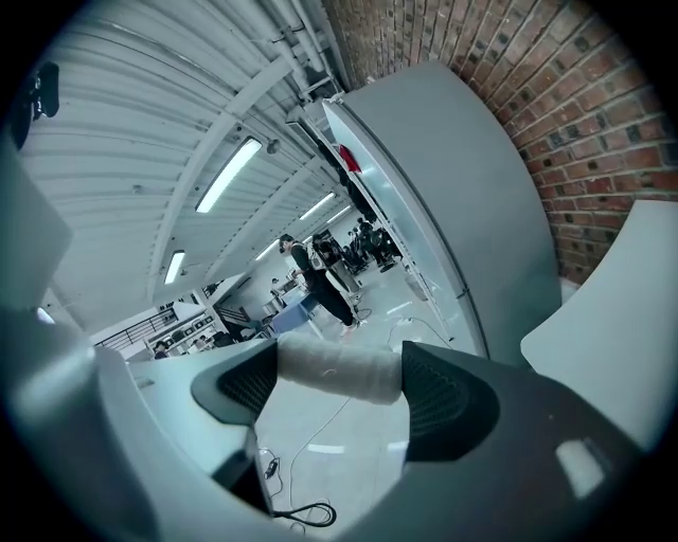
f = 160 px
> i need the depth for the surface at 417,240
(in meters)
Along the camera's viewing axis, the surface at 417,240 is 0.581 meters out.
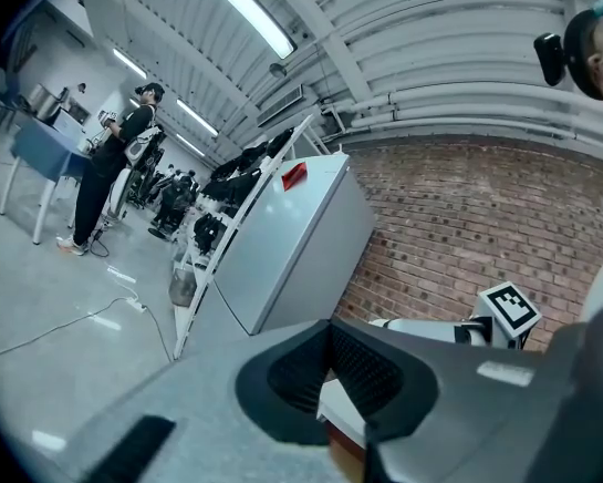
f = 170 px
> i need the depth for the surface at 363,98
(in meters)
Along the camera's viewing axis, the surface at 363,98 is 1.332 meters out.
